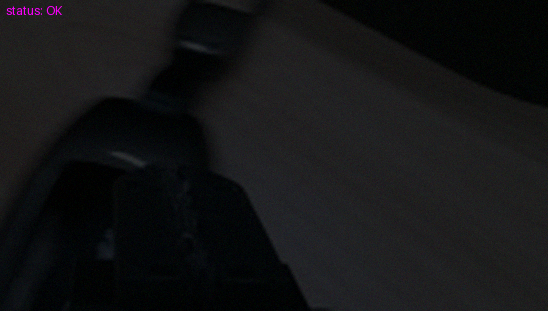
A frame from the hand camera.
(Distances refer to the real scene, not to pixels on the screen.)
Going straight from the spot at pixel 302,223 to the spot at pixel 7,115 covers 76 mm.
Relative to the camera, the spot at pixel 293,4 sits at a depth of 202 mm.
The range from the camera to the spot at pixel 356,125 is 176 mm.
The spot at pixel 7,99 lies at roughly 167 mm from the camera.
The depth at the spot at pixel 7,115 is 163 mm.
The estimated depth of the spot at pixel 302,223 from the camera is 155 mm.
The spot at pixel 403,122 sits 179 mm from the camera.
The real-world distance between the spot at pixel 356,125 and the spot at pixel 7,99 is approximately 87 mm.
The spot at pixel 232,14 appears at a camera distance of 185 mm.
